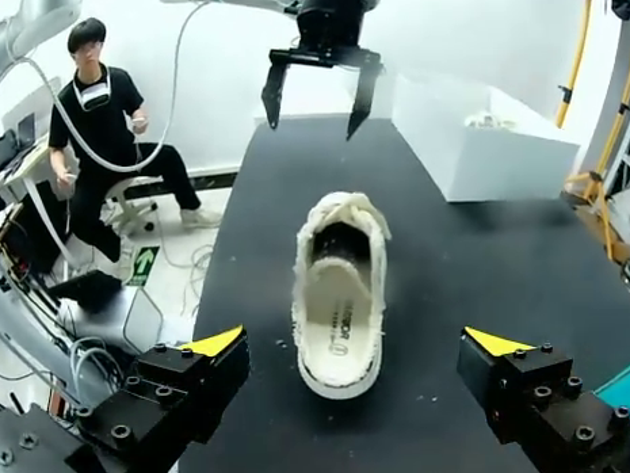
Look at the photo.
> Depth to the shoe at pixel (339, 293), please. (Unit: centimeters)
27.2 centimeters.
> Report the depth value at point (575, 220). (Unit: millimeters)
396 millimeters.
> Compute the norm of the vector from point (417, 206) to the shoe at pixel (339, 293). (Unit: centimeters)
24.1 centimeters.
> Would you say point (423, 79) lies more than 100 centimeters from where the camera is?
No.
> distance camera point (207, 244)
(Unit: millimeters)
1510 millimeters.
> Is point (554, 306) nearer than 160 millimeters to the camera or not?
No.
